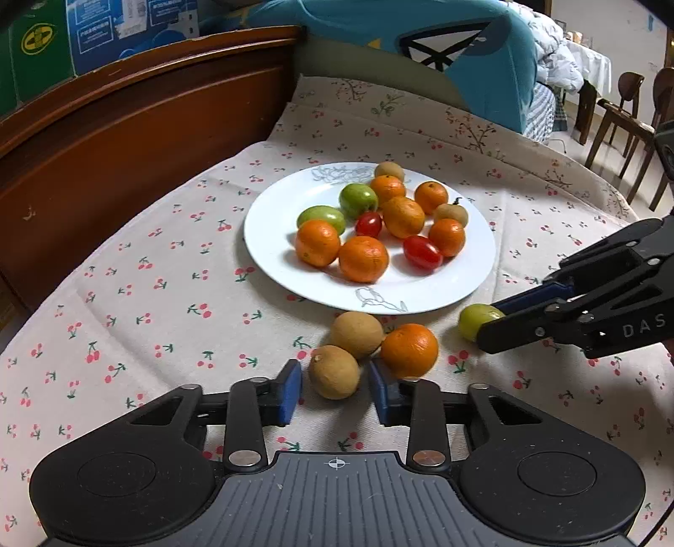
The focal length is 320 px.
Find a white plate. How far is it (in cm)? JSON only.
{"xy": [274, 219], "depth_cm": 25.0}
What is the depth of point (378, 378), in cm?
12.6
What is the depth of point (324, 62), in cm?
34.9
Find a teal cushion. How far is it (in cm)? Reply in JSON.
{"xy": [484, 50], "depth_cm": 23.2}
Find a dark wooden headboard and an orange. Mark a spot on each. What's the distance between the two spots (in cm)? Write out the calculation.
Dark wooden headboard: at (126, 139), depth ≈ 24.0 cm
Orange: at (410, 349), depth ≈ 15.3 cm
Offset in the image plane ≈ 31.3 cm
Depth offset = 24.0 - 15.3 = 8.7 cm
Total distance = √(offset in the image plane² + depth offset²) = √(31.3² + 8.7²) = 32.5 cm
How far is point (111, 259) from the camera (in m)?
0.226
